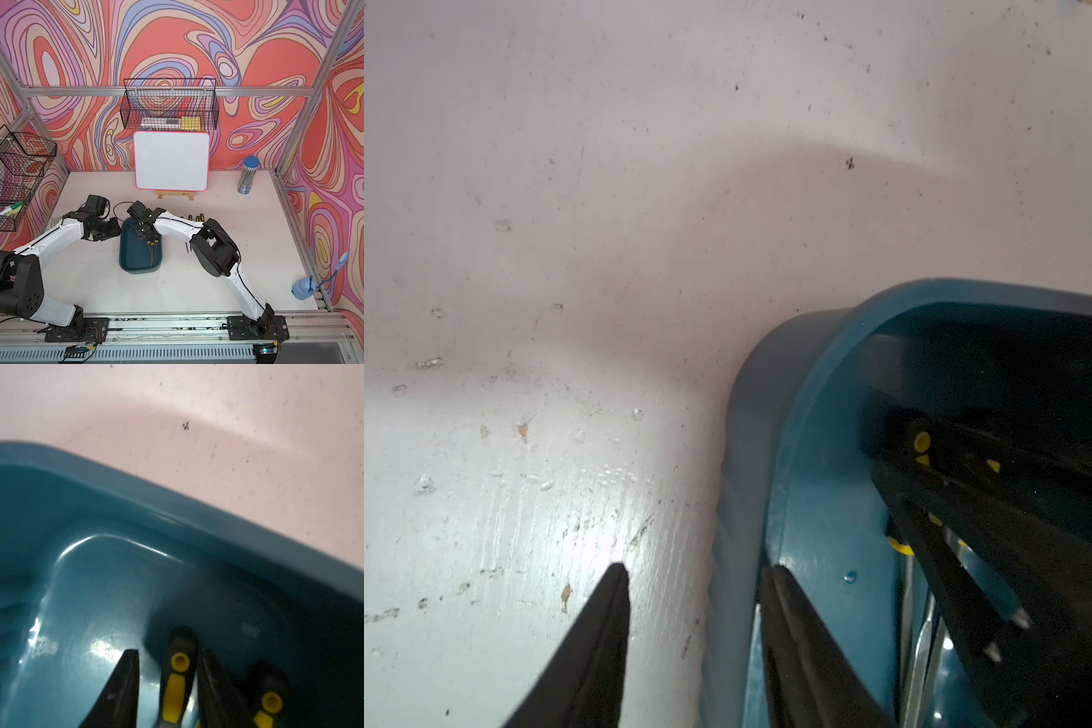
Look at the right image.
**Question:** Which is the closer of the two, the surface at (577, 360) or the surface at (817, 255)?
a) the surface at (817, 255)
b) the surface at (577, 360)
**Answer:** b)

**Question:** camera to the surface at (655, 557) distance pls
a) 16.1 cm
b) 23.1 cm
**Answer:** a)

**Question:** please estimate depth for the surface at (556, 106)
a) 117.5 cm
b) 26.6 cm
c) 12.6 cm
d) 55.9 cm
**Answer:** c)

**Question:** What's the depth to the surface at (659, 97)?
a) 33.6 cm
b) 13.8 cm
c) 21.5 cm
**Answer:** b)

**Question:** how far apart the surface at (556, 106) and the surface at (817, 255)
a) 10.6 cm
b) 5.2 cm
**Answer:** a)

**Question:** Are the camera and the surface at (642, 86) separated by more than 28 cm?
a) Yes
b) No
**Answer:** b)

